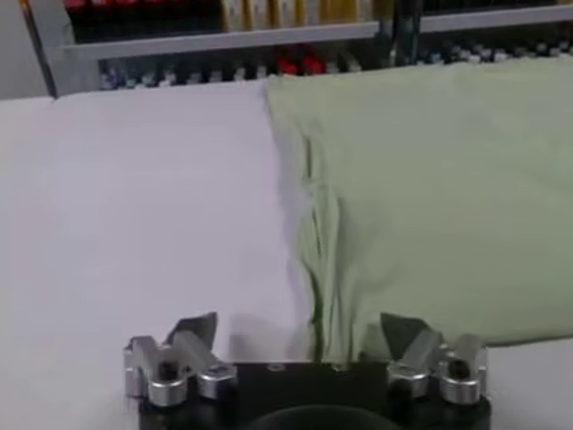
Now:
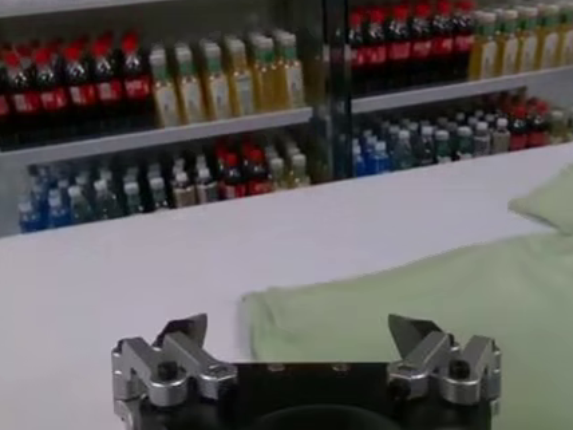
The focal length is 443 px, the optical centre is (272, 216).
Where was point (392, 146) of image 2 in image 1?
hidden
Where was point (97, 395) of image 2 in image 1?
[144, 199]
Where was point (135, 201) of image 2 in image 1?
hidden
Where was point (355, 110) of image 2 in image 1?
[424, 29]
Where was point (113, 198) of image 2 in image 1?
hidden
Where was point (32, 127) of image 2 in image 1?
[105, 22]
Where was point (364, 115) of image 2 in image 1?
[434, 36]
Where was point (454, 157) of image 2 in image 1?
hidden
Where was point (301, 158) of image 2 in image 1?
hidden
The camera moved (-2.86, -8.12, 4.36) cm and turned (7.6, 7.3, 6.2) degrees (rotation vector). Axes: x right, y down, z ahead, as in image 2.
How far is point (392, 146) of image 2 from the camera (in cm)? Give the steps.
Same point in image 1: hidden, so can't triangulate
Estimated depth ≈ 141.4 cm
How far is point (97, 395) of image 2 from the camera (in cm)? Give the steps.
Same point in image 1: (144, 199)
Lens distortion: small
Corrected for the turn = (144, 199) rotated by (-7.6, -7.3, -6.2) degrees = (81, 276)
Parallax in y = 276 − 395 = -119 px
Pixels from centre = 276 − 216 = 60 px
Depth = (focal length × move down − pixels from centre × move ahead) / parallax = (443 × (-8.12) − 60 × 4.36) / (-119) = (-3597.16 − 261.6) / (-119) = -3858.76 / (-119) = 32.4 cm
